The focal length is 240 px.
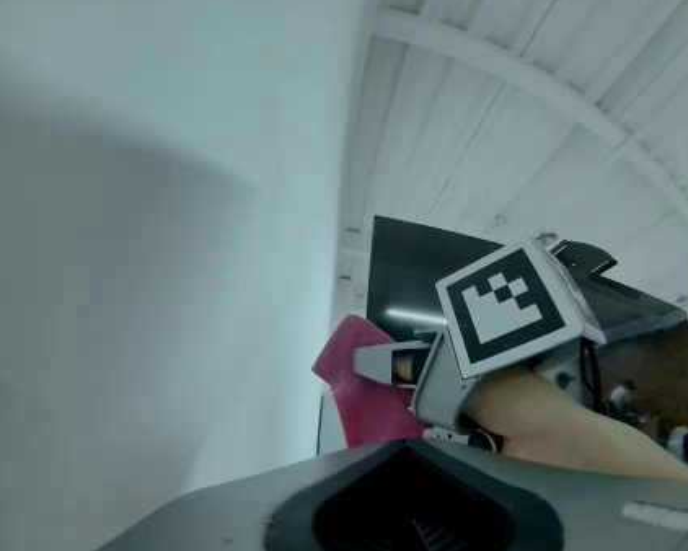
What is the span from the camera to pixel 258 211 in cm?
26.4

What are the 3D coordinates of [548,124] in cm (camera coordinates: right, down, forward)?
(111.8, -93.4, 103.2)

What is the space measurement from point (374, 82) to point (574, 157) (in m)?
1.323

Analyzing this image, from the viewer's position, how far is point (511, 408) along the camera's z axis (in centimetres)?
10.2

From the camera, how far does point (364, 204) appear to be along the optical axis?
197.2cm

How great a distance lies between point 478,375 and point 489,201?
1.964m

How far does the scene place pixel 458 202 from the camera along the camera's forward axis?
175.2cm

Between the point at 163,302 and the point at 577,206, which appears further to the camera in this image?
the point at 577,206

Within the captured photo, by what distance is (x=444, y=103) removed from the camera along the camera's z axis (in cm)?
116.2

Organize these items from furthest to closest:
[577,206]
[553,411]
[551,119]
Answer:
[577,206] > [551,119] > [553,411]

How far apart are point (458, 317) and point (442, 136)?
157.2 cm

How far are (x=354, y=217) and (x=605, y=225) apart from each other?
227.7 cm

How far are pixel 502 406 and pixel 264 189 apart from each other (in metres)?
0.291

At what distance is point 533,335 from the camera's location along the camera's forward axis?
3.58 inches

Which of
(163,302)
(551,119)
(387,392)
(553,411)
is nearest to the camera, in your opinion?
(553,411)

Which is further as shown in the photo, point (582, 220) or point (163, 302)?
point (582, 220)

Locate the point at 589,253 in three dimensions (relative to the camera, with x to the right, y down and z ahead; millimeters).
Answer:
(603, -78, 435)

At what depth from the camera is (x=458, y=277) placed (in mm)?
137

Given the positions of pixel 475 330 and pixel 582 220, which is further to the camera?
pixel 582 220

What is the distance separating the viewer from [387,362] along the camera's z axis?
179 millimetres

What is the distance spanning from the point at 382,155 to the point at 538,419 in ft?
5.580

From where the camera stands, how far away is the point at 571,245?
43.9cm

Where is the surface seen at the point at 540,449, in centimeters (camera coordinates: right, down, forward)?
(9.9, 9.0, 8.3)
